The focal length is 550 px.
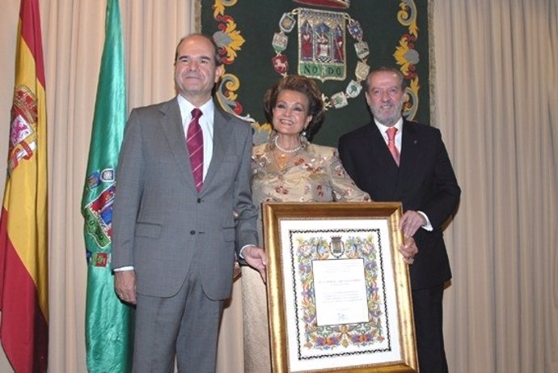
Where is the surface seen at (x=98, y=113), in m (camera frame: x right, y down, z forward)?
(-0.99, -0.40, 3.00)

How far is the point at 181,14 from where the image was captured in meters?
3.46

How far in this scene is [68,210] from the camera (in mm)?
3207

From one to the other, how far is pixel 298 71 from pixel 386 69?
0.83m

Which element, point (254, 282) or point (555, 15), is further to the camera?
point (555, 15)

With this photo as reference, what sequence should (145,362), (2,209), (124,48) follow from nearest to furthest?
1. (145,362)
2. (2,209)
3. (124,48)

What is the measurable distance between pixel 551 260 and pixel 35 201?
12.4 ft

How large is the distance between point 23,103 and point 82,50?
1.83ft

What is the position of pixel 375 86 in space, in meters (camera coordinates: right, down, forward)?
(0.53, -0.55, 3.00)

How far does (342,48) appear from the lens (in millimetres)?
3771

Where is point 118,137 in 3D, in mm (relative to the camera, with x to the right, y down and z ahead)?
(-877, -269, 2977)

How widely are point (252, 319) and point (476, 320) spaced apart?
6.88ft

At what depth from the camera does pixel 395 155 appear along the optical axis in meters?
2.99

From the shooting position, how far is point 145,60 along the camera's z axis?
11.1ft

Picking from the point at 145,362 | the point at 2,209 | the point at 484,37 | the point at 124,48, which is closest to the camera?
the point at 145,362

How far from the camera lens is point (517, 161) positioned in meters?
4.25

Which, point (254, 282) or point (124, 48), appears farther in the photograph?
point (124, 48)

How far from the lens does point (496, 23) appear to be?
4172 millimetres

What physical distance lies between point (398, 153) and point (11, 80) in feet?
7.33

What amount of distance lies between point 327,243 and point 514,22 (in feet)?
9.59

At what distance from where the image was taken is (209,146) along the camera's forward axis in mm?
2506

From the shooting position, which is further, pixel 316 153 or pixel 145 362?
pixel 316 153

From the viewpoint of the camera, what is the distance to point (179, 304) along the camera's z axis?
2314 millimetres
